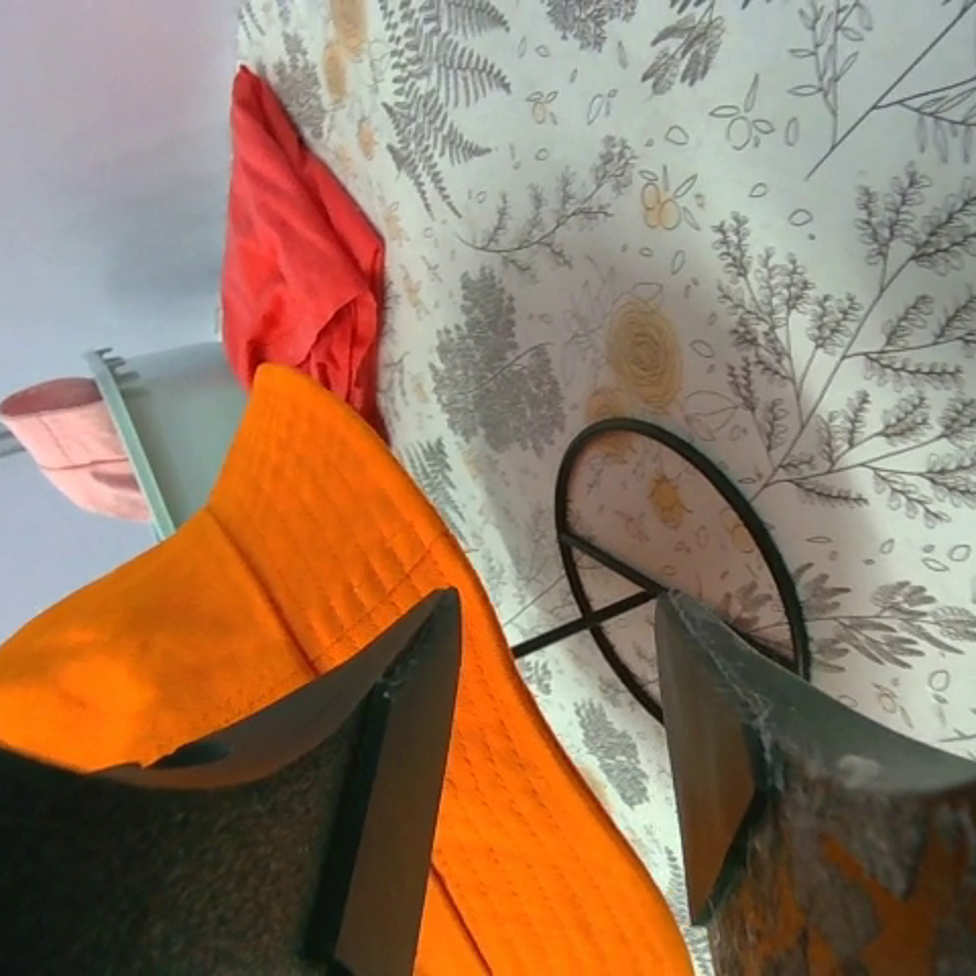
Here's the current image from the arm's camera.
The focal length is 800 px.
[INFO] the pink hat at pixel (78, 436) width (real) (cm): 5.8
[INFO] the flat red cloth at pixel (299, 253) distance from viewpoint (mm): 444
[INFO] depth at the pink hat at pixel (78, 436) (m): 0.541
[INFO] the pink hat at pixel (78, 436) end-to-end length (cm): 9.7
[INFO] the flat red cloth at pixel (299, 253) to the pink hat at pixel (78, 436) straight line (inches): 9.1
